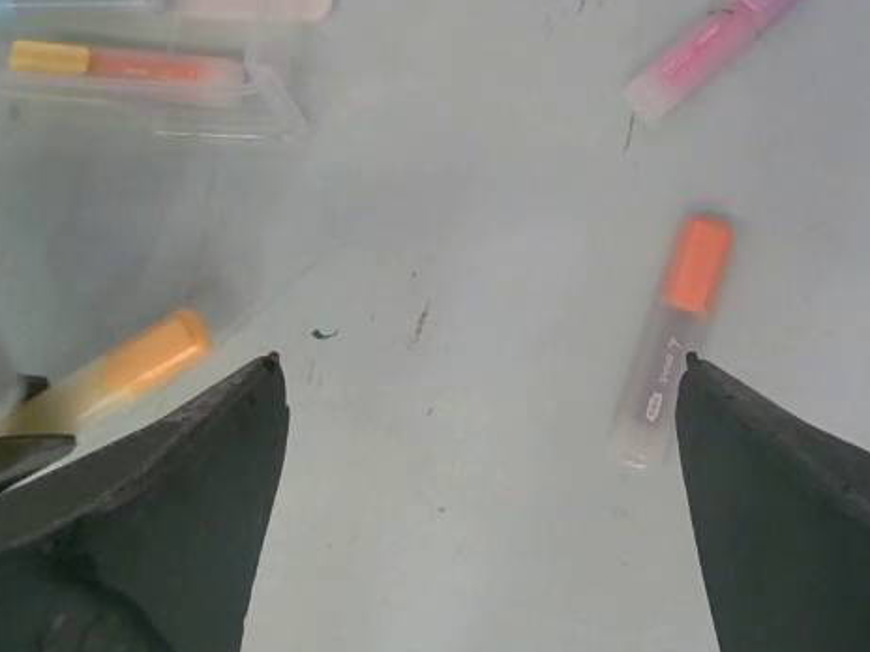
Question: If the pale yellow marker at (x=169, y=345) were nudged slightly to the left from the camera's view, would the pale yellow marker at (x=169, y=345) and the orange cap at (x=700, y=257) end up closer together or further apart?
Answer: Further apart

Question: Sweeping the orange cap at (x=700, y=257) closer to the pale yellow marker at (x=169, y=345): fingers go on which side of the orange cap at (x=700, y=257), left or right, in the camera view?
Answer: Right

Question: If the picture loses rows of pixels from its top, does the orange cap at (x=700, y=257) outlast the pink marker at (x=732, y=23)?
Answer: Yes

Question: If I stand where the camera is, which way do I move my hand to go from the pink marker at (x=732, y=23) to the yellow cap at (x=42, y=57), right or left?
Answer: Left

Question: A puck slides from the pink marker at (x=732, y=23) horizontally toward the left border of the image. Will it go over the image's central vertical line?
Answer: Yes

